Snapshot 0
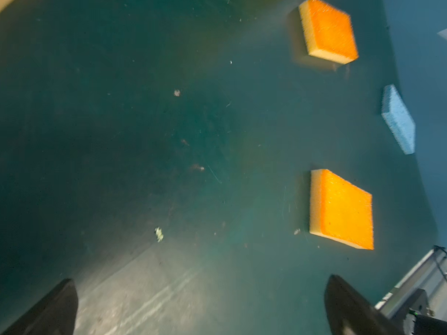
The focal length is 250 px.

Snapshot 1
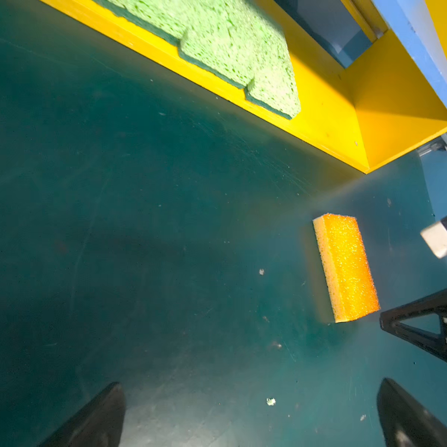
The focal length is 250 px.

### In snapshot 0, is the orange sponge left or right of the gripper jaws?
Right

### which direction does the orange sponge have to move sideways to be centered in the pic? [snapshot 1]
Left

